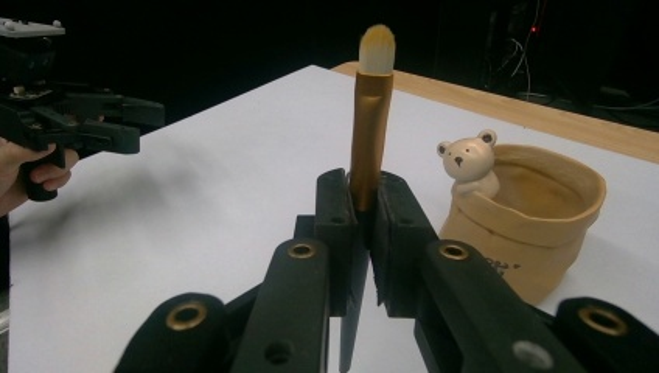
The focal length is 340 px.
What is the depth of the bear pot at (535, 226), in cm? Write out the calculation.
Physical span ≈ 7.7 cm
Edges: (454, 180), (581, 246)
Apparent span = sqrt((581 - 454)^2 + (246 - 180)^2) = 143 px
Depth = focal length * physical span / apparent span = 340 * 7.7 / 143 = 18.3 cm
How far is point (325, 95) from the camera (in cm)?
52.1
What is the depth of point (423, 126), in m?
0.41
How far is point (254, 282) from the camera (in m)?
0.26
